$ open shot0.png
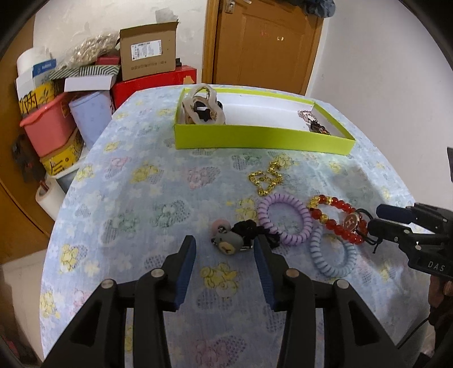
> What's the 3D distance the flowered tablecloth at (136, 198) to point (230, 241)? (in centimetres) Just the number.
9.8
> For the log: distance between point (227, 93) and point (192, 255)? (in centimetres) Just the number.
29.3
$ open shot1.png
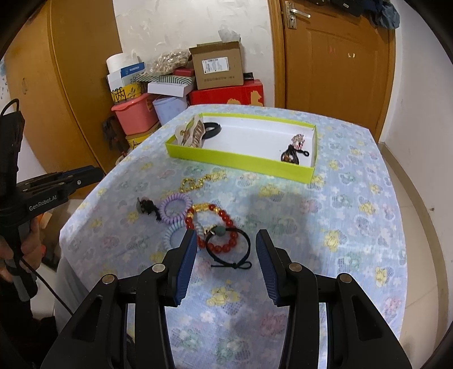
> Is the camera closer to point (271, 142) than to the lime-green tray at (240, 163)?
nope
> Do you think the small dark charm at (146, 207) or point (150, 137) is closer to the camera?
small dark charm at (146, 207)
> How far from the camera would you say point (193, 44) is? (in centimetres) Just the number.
73.9
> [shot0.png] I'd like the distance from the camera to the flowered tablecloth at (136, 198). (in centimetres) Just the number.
15.1
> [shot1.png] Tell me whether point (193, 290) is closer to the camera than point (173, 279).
nope
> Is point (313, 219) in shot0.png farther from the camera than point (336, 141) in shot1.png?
nope
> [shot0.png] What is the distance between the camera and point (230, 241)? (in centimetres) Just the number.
11.8
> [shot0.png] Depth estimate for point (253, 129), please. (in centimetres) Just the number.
19.1
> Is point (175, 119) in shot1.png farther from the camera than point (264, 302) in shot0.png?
yep
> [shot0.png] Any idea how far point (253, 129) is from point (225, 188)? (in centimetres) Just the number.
8.1
